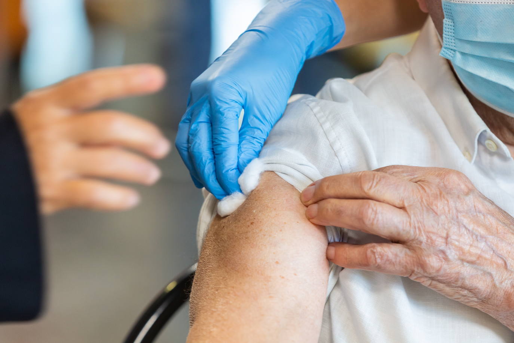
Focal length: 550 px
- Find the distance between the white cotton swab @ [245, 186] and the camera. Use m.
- Around 0.405 meters
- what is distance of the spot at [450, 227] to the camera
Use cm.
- Around 37.4 centimeters
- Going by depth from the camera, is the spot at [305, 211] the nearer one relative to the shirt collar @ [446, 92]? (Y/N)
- Y
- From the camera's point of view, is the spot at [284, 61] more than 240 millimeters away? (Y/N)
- Y
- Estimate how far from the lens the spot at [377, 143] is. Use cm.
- Around 42.6 centimeters
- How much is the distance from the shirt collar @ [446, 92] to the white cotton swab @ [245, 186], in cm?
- Around 18.5 centimeters
